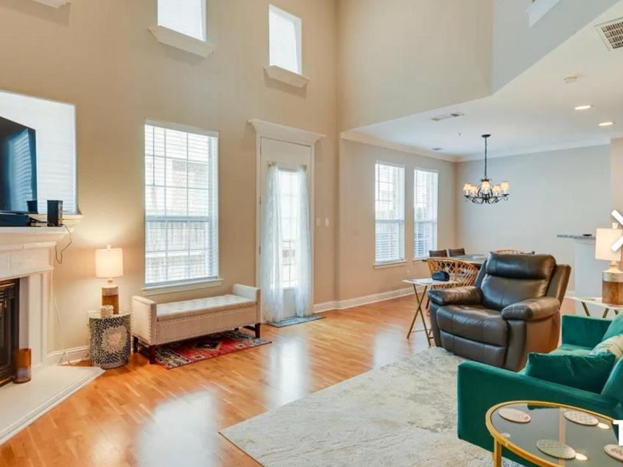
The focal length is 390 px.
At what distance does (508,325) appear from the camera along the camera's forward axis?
3.57 m

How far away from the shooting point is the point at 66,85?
3565 millimetres

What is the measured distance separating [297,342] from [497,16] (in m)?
4.26

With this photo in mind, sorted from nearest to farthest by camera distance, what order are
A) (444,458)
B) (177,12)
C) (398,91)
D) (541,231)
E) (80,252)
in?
1. (444,458)
2. (80,252)
3. (177,12)
4. (398,91)
5. (541,231)

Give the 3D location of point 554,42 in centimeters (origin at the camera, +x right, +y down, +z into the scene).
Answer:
(203, -160, 341)

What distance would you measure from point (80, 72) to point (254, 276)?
304 cm

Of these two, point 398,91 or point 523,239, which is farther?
point 523,239

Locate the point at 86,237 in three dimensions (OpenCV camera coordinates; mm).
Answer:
(-2226, 44, 3703)

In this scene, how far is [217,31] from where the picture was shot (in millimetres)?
4726

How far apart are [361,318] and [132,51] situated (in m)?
4.43

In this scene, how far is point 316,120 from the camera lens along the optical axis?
19.5 ft

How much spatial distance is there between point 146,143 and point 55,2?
1456 mm

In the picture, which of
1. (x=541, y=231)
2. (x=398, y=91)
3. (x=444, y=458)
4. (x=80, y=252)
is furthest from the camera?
(x=541, y=231)

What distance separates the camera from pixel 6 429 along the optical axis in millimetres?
2324

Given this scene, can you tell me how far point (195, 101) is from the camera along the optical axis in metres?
4.54

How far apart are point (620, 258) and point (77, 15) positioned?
5.52 meters

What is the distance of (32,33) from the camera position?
3375 millimetres

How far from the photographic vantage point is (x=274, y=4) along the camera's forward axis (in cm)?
538

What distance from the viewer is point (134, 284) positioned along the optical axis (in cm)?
407

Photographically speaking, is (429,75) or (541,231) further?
(541,231)

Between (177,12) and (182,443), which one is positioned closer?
(182,443)

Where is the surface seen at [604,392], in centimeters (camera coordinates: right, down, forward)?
(129, 70, 179)

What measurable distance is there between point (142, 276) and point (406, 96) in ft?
13.5
